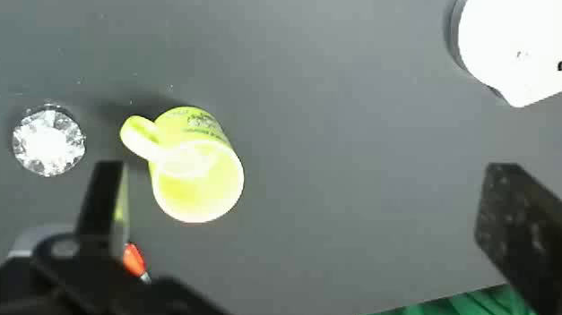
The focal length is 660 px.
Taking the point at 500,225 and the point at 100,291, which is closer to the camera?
the point at 100,291

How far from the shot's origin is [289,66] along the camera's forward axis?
2.297 feet

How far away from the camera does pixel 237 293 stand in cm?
80.4

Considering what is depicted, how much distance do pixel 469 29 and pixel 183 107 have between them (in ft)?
1.032

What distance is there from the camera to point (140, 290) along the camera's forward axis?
96 mm

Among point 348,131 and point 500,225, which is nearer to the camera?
point 500,225

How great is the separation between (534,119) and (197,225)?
0.415m

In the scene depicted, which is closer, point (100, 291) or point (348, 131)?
point (100, 291)

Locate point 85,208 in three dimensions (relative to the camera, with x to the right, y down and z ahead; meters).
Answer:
(-0.039, 0.010, 0.128)

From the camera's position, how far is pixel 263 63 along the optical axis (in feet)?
2.261

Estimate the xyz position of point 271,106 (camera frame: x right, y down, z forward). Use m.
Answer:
(-0.012, -0.056, 0.713)

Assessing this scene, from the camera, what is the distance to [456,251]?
87.5 centimetres

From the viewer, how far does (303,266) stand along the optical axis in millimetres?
816

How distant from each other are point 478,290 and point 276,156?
37.4 cm

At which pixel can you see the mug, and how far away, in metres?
(198, 177), 0.660 metres

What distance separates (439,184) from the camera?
824 millimetres

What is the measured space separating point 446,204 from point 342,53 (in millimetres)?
247

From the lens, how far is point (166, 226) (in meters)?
0.738
